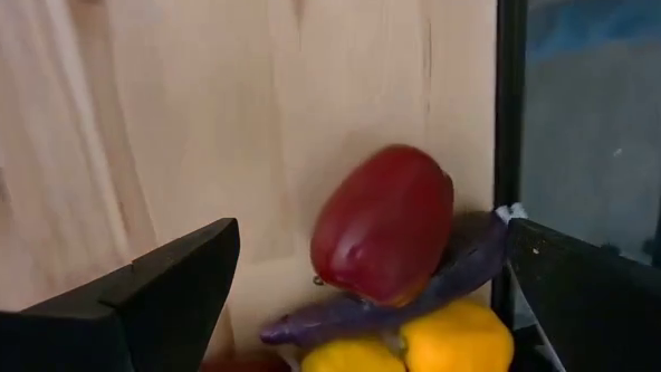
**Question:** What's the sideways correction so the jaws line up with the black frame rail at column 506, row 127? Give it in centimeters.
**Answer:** 9.8 centimeters to the right.

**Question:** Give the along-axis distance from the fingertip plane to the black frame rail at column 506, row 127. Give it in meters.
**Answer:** 0.141 meters.

